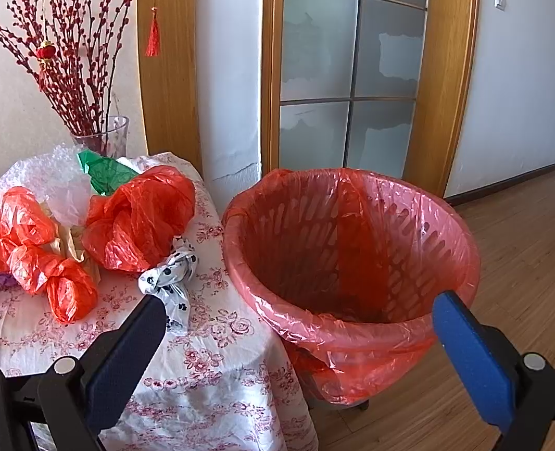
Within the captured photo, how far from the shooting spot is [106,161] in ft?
1.110

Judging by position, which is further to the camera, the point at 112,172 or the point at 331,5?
the point at 331,5

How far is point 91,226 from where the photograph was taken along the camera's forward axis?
26.5 cm

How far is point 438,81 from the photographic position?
4.345ft

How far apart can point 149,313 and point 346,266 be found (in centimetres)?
43.7

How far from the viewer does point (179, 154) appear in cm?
91.9

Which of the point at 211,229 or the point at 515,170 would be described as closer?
the point at 211,229

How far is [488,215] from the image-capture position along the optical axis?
1.638 m

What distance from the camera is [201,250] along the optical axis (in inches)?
12.94

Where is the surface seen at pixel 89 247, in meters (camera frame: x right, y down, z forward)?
(-0.170, 0.022, 0.255)

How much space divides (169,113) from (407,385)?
3.542ft

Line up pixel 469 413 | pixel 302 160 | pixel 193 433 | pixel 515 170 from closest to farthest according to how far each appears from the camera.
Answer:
1. pixel 193 433
2. pixel 469 413
3. pixel 302 160
4. pixel 515 170

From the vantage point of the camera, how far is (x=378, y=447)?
27.53 inches

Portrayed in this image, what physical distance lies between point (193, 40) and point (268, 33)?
220 mm

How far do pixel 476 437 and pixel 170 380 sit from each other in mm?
969

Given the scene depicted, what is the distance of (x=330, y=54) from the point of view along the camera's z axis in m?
1.231

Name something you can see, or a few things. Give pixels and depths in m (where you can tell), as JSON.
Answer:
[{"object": "glass door", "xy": [353, 32]}, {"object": "red bag", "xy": [353, 261], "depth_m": 0.497}, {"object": "small black-and-white spotted bag", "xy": [176, 277], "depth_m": 0.264}]

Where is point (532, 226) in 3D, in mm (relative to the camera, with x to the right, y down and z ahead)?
(1578, 39, 1542)
